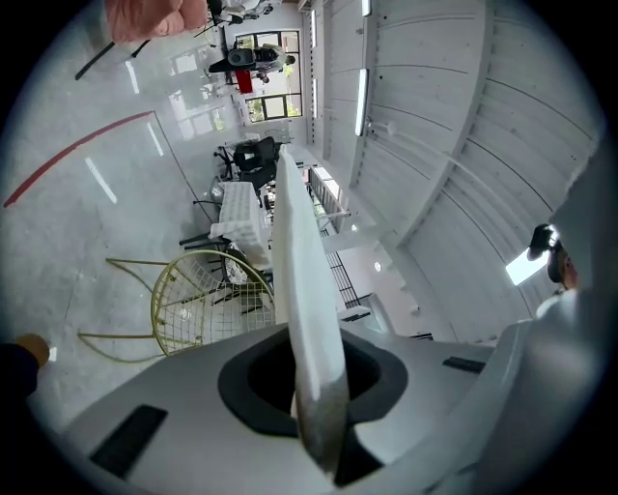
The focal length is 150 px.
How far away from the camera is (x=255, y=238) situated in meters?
0.942

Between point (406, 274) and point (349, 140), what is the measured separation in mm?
2820

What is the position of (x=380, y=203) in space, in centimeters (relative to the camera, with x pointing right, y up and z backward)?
(129.3, 74.1, -235.3)

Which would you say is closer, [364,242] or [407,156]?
[407,156]

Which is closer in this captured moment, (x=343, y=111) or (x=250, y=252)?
(x=250, y=252)

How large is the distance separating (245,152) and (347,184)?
85.74 inches

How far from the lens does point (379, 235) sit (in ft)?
7.132

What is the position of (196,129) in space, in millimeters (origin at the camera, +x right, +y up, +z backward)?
(-1240, 1301, -1117)

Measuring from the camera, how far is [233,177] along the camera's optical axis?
2149 millimetres

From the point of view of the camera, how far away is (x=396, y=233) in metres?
2.166

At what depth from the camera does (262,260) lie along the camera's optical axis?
1176 mm

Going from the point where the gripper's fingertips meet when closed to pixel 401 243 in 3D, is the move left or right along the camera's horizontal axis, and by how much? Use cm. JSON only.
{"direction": "right", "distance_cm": 138.0}

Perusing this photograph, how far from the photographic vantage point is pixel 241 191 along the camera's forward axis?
3.351ft

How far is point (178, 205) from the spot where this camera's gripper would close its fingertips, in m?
1.256

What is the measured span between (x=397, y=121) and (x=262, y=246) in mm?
2305

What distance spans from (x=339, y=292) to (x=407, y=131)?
6881mm

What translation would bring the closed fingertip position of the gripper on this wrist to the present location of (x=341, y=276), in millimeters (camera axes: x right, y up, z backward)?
(1791, -1633, -7434)

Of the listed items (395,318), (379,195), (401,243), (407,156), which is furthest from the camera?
(395,318)

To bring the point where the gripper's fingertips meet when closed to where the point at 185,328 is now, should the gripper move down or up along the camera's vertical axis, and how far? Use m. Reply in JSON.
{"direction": "down", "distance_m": 0.465}

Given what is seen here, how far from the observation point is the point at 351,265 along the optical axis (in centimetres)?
778.8

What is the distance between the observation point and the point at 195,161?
1.126 metres

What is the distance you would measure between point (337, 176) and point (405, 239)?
226.8 centimetres

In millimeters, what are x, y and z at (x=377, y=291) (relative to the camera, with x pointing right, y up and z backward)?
(3588, -2383, -6909)

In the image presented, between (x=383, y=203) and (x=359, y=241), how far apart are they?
85.4 centimetres

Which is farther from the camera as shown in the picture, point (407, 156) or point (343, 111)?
point (343, 111)

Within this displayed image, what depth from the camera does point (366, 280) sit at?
288.06 inches

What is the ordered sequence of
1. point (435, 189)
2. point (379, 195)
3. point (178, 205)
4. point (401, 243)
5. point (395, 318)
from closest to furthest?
1. point (178, 205)
2. point (435, 189)
3. point (401, 243)
4. point (379, 195)
5. point (395, 318)
